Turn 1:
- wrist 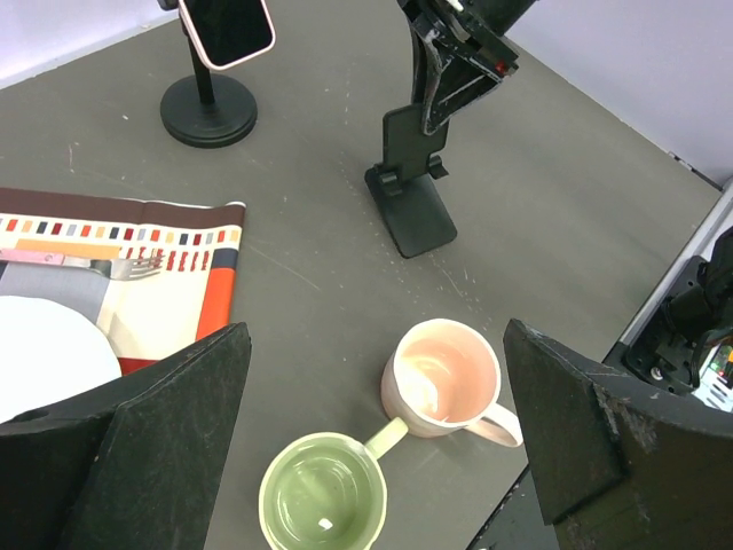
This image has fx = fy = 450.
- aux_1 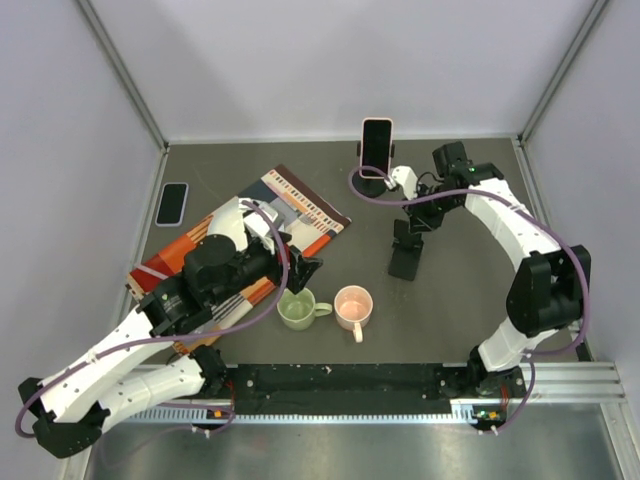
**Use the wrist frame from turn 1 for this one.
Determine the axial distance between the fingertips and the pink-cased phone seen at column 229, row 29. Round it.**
34 centimetres.

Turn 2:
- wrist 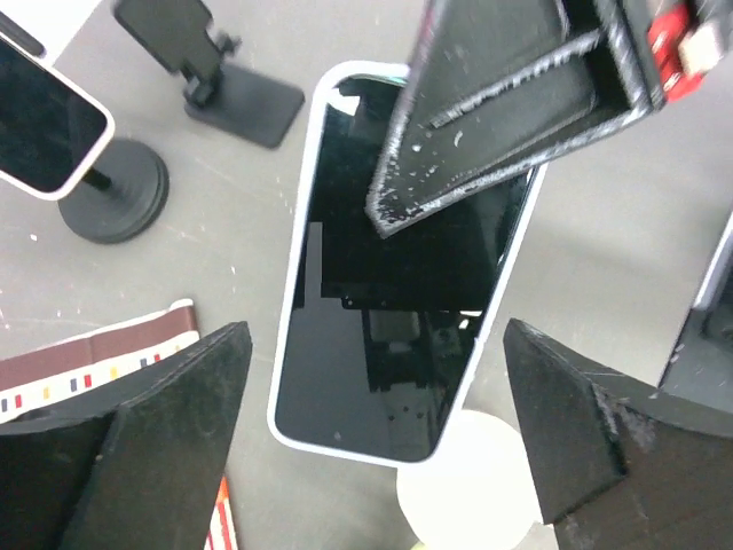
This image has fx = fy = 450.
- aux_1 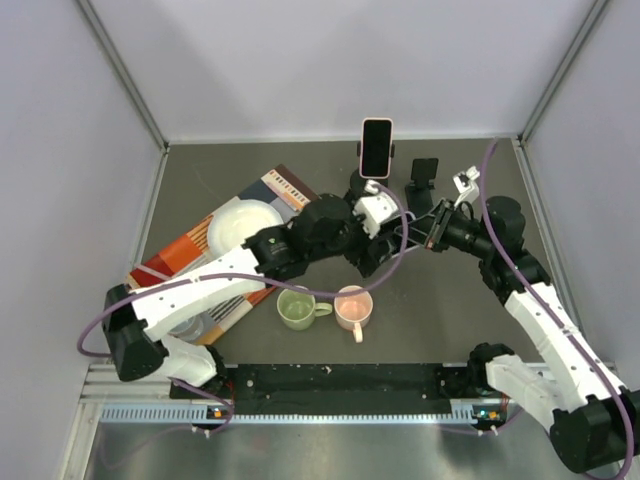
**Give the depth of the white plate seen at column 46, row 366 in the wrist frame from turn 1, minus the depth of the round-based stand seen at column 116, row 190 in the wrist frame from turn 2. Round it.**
-6 centimetres.

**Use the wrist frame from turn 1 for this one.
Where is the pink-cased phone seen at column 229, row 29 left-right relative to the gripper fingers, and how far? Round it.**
Left by 13 centimetres.

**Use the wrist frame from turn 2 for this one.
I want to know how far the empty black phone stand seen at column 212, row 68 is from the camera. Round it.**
42 centimetres.

